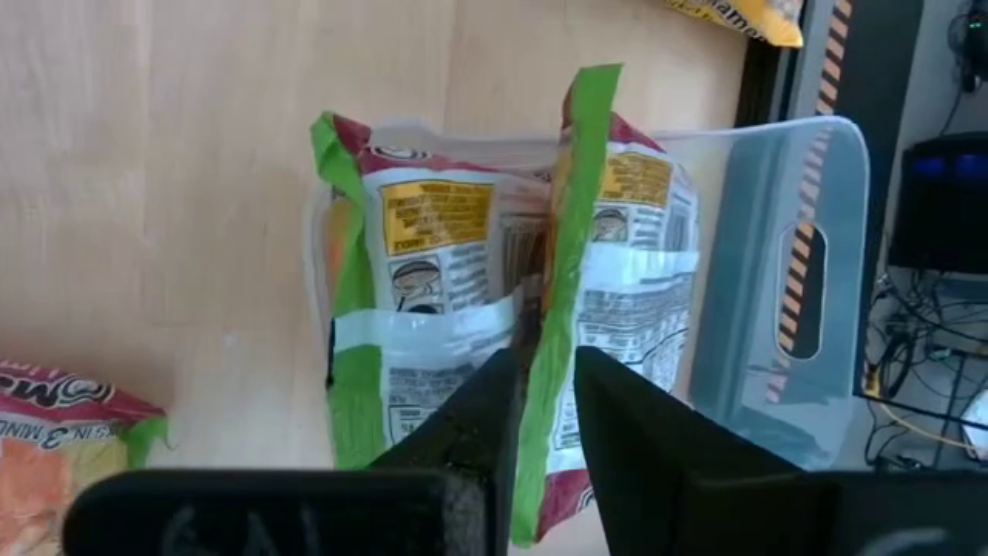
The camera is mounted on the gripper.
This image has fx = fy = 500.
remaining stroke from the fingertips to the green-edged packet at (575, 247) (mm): 17
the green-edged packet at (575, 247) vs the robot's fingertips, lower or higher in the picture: higher
